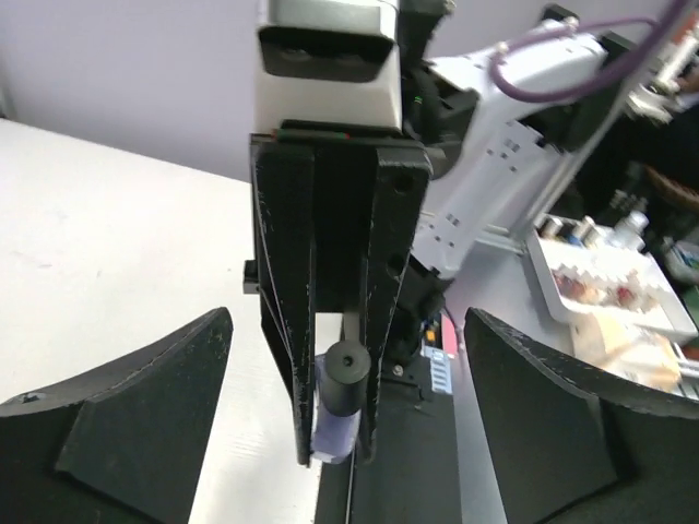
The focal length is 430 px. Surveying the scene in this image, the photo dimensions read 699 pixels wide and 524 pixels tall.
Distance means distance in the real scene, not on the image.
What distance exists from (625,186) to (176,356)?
224.1cm

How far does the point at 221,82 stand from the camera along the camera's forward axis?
2.392 ft

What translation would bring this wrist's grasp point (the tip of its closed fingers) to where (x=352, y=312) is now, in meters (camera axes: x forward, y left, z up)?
(0.059, -0.002, -0.004)

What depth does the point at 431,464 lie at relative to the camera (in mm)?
518

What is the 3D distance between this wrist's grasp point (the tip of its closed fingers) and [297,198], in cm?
4.9

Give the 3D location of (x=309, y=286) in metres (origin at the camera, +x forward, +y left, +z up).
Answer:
(0.172, 0.017, -0.007)

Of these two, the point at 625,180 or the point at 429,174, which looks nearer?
the point at 429,174

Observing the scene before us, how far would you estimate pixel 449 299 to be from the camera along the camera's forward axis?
0.722m

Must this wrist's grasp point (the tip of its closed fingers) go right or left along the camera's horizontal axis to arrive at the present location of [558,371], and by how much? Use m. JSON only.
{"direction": "right", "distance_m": 0.045}

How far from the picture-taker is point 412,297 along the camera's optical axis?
0.553 metres

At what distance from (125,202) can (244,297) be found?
0.268 m

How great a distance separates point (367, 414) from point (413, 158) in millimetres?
103

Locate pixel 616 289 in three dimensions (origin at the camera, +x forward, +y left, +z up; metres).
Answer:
(0.768, -0.479, -0.038)

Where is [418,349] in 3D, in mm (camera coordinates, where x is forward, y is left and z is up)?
(621, -97, -118)

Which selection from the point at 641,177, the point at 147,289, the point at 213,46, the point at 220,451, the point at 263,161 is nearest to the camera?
the point at 263,161

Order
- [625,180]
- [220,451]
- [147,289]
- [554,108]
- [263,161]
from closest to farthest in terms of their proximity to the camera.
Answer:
[263,161] → [554,108] → [220,451] → [147,289] → [625,180]

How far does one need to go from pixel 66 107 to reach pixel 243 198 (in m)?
0.375

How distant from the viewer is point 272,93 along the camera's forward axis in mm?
160

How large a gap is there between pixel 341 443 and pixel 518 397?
0.258 feet

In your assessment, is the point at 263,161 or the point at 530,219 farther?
the point at 530,219

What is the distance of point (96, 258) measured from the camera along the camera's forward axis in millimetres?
606

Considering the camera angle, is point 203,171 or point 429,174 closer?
point 429,174

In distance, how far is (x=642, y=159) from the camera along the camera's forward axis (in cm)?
170.3

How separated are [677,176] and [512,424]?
1985mm

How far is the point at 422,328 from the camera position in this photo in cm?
60.2

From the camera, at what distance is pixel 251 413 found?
20.20 inches

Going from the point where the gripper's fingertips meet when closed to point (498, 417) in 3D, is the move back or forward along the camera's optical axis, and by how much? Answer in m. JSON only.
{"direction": "back", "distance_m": 0.033}
